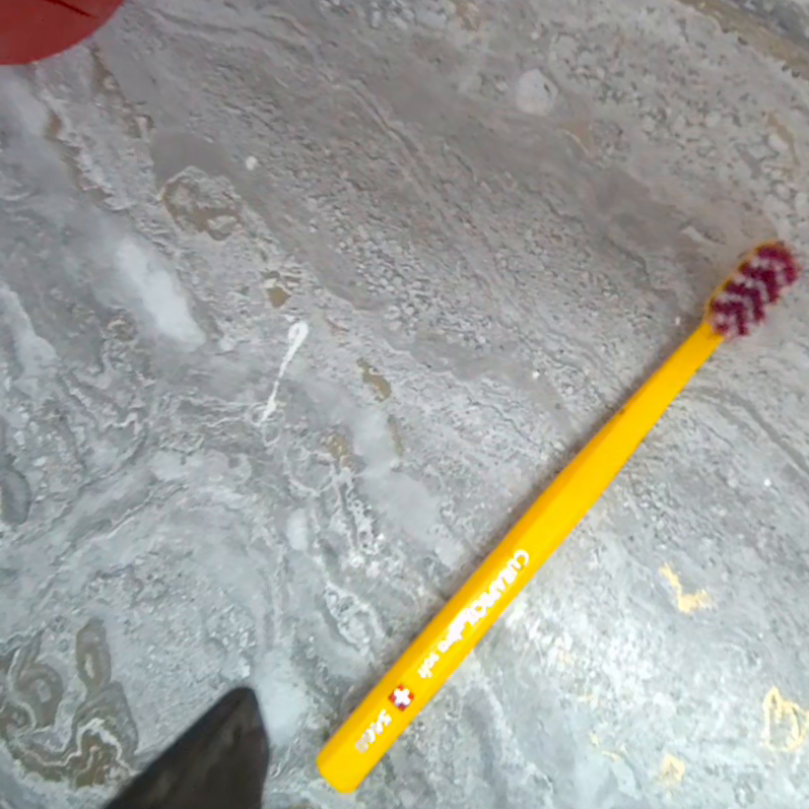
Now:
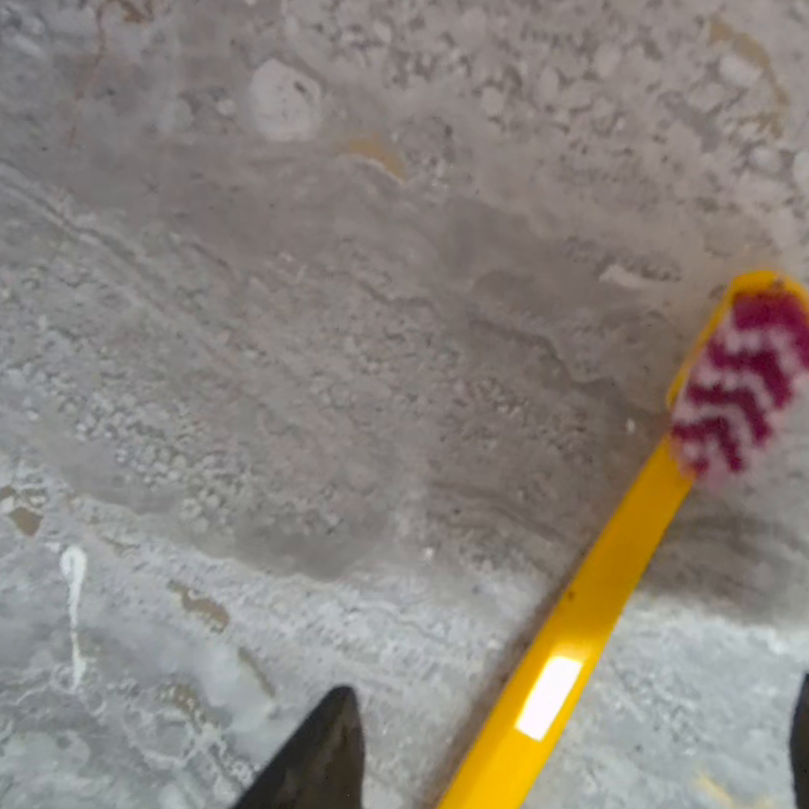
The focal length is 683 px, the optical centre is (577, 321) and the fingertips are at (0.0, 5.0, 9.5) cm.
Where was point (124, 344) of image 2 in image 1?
[390, 200]
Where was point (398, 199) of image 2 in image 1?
[582, 160]
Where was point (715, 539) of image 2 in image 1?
[709, 403]
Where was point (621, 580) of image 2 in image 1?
[651, 414]
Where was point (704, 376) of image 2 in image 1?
[736, 278]
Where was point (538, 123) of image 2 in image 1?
[669, 141]
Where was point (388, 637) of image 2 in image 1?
[491, 427]
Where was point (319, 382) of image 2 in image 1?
[502, 252]
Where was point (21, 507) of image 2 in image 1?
[278, 286]
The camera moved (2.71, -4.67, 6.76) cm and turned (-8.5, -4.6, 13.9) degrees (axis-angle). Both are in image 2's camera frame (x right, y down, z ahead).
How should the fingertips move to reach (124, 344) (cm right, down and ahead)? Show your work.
Match in image 1: (390, 200)
Lens distortion: small
Corrected for the turn = (390, 200) rotated by (8.5, 4.6, -13.9) degrees = (406, 140)
Parallax in x = 406 - 124 = 282 px
Pixels from centre = 406 - 577 = -171 px
Depth = (focal length * move right - pixels from centre * move ahead) / parallax = (683 * 2.71 - (-171) * 6.76) / 282 = (1850.93 - (-1155.96)) / 282 = 3006.89 / 282 = 10.7 cm
Right of the camera = (x - centre x) * depth / focal length = (124 - 577) * 10.7 / 683 = -7.1 cm
Down from the camera = (y - centre y) * depth / focal length = (344 - 321) * 10.7 / 683 = 0.4 cm
Offset = (right, down, depth) - fingertips = (-7.1, 0.4, 10.7) - (0.0, 5.0, 9.5) = (-7.1, -4.6, 1.2) cm
If I closed now, would that point be between the fingertips? no
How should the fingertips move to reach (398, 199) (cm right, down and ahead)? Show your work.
Match in image 1: (582, 160)
Lens distortion: small
Corrected for the turn = (582, 160) rotated by (8.5, 4.6, -13.9) degrees = (585, 46)
Parallax in x = 585 - 398 = 187 px
Pixels from centre = 585 - 577 = 8 px
Depth = (focal length * move right - pixels from centre * move ahead) / parallax = (683 * 2.71 - 8 * 6.76) / 187 = (1850.93 - 54.08) / 187 = 1796.85 / 187 = 9.6 cm
Right of the camera = (x - centre x) * depth / focal length = (398 - 577) * 9.6 / 683 = -2.5 cm
Down from the camera = (y - centre y) * depth / focal length = (199 - 321) * 9.6 / 683 = -1.7 cm
Offset = (right, down, depth) - fingertips = (-2.5, -1.7, 9.6) - (0.0, 5.0, 9.5) = (-2.5, -6.7, 0.1) cm
If I closed now, would that point be between the fingertips? no
